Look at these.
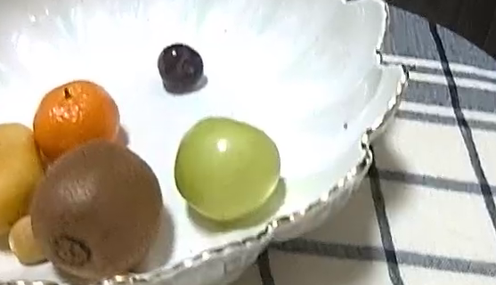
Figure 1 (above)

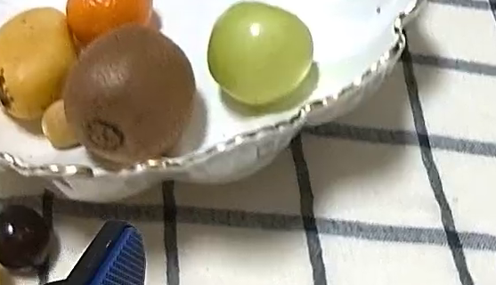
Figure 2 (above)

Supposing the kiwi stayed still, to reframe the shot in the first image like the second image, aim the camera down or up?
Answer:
down
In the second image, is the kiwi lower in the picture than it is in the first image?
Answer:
no
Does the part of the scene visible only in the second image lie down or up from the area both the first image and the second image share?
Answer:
down
